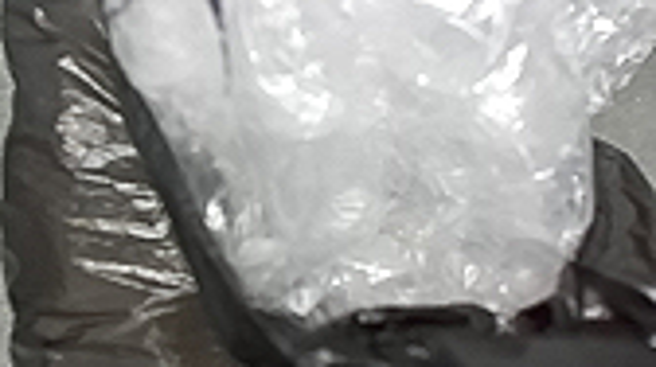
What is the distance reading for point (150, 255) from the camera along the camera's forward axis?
150mm

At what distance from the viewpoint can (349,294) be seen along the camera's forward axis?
136 mm

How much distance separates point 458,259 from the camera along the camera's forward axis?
136mm
